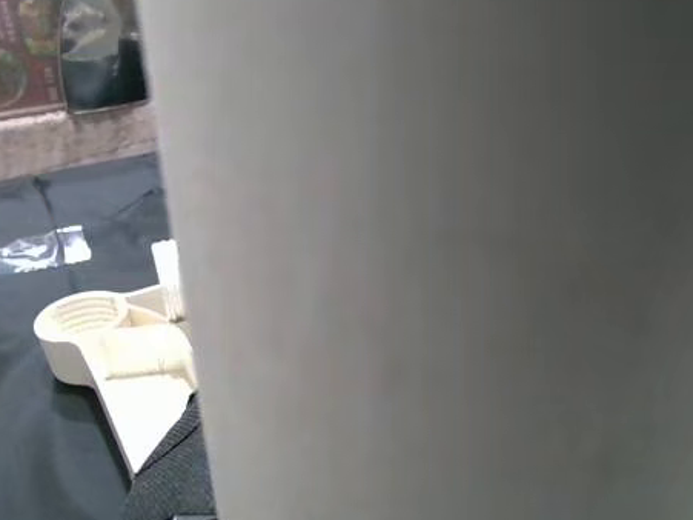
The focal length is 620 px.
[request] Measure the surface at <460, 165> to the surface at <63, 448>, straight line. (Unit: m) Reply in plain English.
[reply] Best guess: 0.338 m.
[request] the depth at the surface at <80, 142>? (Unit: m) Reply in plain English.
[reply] About 1.022 m from the camera.
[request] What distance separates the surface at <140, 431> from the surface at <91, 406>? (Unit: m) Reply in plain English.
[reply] Looks like 0.062 m.
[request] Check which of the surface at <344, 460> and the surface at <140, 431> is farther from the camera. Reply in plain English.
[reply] The surface at <140, 431>, it's more distant.
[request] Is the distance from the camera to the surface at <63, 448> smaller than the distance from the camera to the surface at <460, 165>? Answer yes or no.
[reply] no
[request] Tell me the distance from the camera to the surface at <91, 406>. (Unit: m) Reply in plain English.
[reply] Depth: 0.354 m.
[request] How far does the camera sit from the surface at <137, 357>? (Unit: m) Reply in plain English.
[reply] The camera is 0.349 m from the surface at <137, 357>.
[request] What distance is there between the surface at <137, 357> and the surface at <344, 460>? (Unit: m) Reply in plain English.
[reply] Estimated: 0.321 m.
